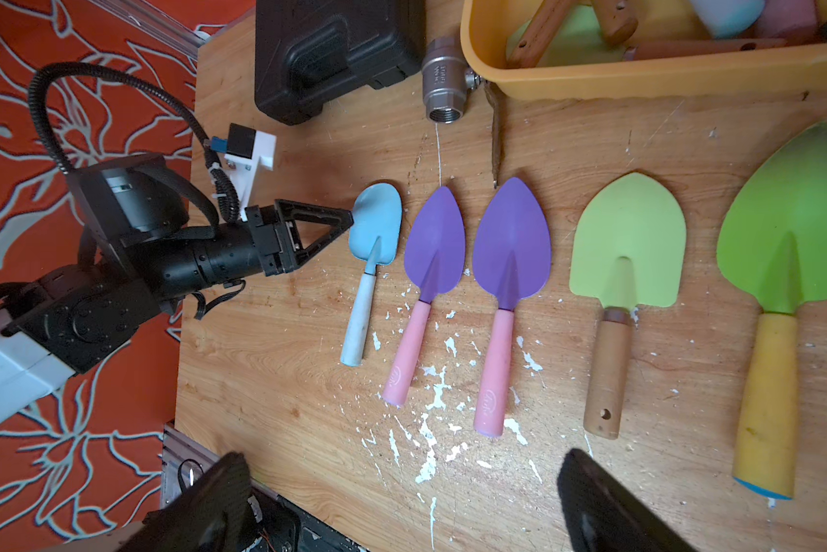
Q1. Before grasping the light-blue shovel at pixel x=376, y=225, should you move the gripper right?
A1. no

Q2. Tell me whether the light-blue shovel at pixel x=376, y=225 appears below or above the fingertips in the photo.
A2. above

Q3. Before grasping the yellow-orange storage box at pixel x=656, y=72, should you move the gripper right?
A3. yes

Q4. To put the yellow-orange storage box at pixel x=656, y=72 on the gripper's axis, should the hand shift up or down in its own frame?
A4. up

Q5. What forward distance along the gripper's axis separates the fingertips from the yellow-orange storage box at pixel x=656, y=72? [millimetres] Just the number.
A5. 172

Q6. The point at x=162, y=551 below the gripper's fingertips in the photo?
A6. yes

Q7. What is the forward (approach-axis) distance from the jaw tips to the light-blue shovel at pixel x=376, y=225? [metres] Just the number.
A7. 0.32

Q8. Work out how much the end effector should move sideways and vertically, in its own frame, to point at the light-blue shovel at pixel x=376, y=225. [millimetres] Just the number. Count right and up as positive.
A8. [-37, -30]

